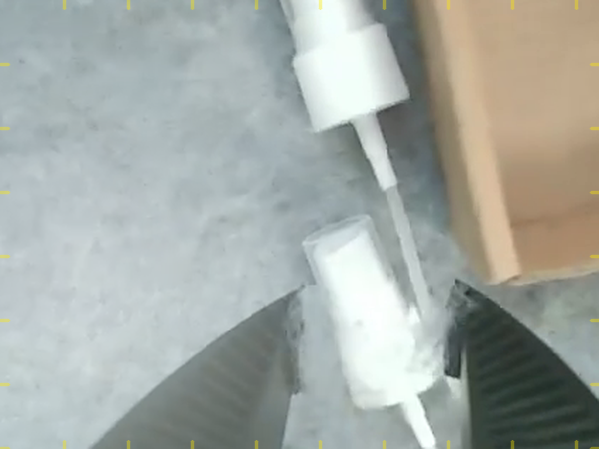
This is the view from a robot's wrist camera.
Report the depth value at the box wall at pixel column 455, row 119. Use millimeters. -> ~112 millimeters
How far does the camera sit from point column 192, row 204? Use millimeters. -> ~157 millimeters
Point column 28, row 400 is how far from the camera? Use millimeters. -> ~170 millimeters
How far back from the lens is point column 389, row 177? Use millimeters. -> ~144 millimeters
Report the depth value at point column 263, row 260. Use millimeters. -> ~158 millimeters
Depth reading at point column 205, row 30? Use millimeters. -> ~148 millimeters
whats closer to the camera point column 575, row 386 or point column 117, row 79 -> Point column 575, row 386
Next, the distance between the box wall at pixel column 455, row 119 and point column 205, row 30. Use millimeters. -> ~67 millimeters
